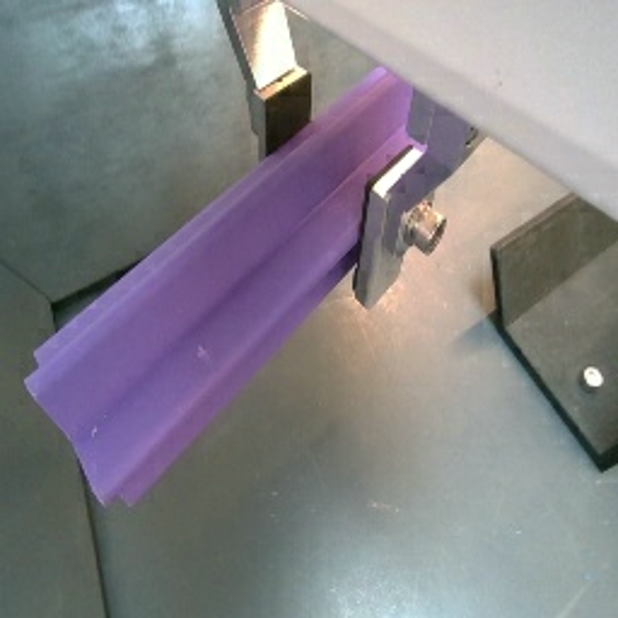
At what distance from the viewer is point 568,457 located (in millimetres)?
210

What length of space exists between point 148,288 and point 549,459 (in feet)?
0.718

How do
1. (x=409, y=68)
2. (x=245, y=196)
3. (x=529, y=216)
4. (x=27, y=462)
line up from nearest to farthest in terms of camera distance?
(x=409, y=68) < (x=245, y=196) < (x=27, y=462) < (x=529, y=216)

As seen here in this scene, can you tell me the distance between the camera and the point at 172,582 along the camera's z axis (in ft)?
0.592

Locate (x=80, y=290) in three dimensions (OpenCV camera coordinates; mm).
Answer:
(-145, -10, 246)

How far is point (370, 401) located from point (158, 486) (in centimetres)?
12.2

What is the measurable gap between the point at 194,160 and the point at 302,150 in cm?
14.5

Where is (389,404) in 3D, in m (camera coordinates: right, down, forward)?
(0.052, 0.041, 0.222)

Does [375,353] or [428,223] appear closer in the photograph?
[428,223]

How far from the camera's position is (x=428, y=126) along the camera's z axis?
0.114 m

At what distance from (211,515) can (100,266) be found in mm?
141

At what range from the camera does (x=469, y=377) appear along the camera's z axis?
23.0 centimetres

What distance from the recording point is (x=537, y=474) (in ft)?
0.676

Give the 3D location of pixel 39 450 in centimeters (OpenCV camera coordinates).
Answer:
(-12.9, 5.1, 18.5)

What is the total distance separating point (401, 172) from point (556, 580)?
0.574 ft

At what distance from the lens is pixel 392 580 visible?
0.183 meters

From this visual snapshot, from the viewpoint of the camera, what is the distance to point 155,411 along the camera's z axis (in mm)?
112

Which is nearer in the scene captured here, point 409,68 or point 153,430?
point 409,68

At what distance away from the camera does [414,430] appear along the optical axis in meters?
0.215

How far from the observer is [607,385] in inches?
8.70

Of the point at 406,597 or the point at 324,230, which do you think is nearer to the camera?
the point at 324,230

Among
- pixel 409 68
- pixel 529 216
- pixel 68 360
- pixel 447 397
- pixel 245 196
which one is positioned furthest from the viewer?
pixel 529 216

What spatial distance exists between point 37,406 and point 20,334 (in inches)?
1.43
